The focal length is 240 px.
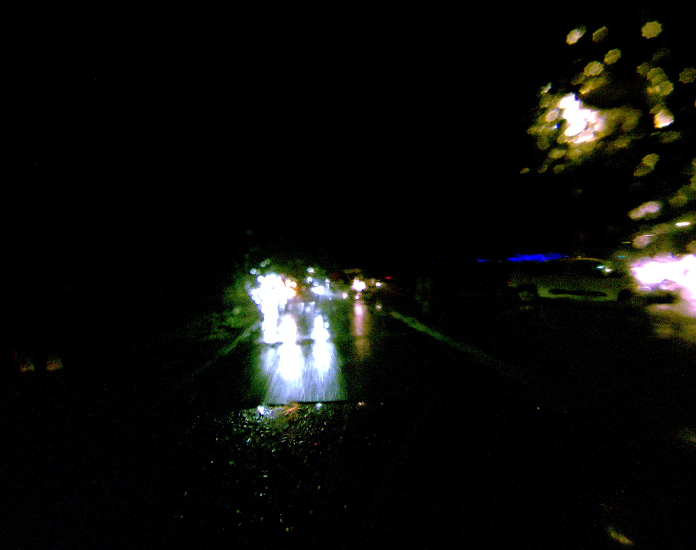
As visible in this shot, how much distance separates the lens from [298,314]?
11.4 meters

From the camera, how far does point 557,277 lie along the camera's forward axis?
33.4 feet

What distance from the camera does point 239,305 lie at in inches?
548

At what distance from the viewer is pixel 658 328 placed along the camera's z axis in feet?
20.6

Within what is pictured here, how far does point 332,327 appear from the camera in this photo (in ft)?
25.4

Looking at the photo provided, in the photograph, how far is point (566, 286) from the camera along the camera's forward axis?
9277mm

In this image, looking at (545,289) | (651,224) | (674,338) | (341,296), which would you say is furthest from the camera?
(651,224)

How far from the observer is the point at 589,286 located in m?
8.80

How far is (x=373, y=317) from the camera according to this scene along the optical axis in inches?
367

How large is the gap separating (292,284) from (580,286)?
11.7 meters

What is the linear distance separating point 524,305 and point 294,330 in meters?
9.55

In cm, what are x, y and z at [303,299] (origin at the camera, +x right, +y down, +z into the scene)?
(-222, 103, 1173)

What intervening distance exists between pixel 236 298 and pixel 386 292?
10.9 m

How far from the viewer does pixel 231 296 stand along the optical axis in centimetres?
1789

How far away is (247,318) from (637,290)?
548 inches

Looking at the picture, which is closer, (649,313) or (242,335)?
(242,335)

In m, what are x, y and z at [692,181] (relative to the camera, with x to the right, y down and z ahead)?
(2.91, -0.82, 2.08)

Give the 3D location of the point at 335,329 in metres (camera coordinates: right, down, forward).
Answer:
(-0.41, 1.56, 7.33)

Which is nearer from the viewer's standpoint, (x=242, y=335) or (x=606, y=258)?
(x=242, y=335)

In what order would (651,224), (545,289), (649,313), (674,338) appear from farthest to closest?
(651,224) > (545,289) > (649,313) > (674,338)

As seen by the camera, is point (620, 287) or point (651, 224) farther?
point (651, 224)

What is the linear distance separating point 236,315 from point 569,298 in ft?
42.7

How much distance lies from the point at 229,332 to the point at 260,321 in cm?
219
